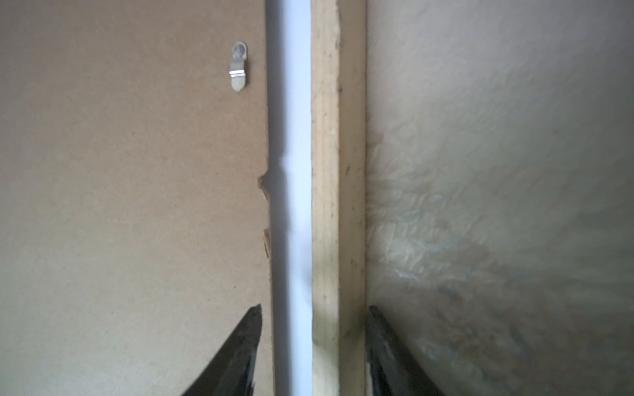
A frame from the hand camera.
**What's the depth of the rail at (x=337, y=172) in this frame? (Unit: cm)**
8.1 centimetres

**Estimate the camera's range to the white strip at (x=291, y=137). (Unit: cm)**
11.2 centimetres

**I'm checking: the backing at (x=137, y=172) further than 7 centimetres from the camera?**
Yes

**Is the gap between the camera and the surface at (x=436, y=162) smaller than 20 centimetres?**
Yes

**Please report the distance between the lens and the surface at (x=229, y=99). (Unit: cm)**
12.4 centimetres

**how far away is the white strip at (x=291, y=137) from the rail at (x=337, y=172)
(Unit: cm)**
4.2 centimetres

